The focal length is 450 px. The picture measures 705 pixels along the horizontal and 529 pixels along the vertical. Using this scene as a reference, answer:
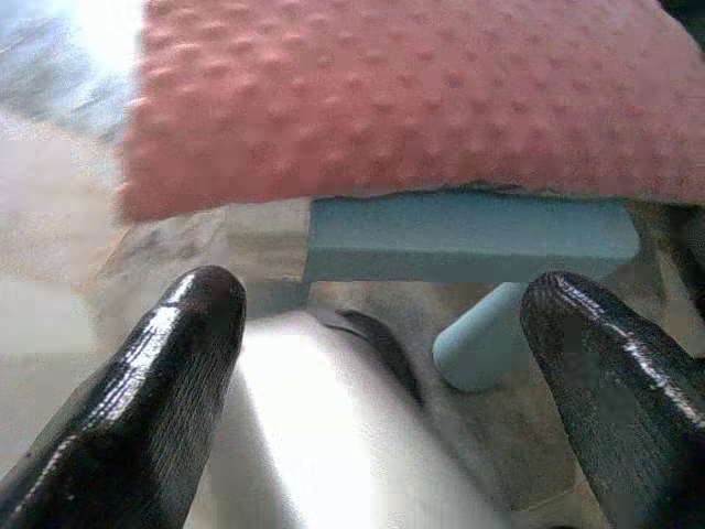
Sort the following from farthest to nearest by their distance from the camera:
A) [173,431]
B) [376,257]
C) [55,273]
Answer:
1. [55,273]
2. [376,257]
3. [173,431]

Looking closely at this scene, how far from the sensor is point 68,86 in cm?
63.1

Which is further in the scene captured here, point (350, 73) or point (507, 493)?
point (507, 493)

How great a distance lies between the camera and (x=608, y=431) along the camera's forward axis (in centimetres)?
7.2

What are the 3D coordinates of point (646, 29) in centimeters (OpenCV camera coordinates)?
(19.0, -15.7, 28.8)

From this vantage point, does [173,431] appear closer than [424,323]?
Yes

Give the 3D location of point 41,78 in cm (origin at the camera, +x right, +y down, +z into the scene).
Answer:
(-44.8, -26.9, 62.5)

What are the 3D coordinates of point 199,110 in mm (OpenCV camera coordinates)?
(-74, -74, 208)

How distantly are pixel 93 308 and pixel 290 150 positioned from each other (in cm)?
40.2

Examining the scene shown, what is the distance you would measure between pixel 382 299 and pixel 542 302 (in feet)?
1.66

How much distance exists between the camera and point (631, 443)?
0.07 metres

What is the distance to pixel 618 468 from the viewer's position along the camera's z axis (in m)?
0.07

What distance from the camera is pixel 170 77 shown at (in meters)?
0.21

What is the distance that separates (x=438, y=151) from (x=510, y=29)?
0.09 meters

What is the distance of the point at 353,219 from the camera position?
249 mm

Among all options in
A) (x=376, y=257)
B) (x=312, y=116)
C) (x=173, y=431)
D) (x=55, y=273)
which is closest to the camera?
(x=173, y=431)

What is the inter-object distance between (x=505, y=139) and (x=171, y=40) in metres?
0.18

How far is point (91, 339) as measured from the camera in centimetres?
48.3

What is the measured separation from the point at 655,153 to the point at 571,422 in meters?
0.26

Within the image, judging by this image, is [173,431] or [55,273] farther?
[55,273]

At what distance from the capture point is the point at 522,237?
0.29 meters

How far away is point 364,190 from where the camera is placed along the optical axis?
0.781 feet

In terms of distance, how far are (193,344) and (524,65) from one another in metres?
0.24
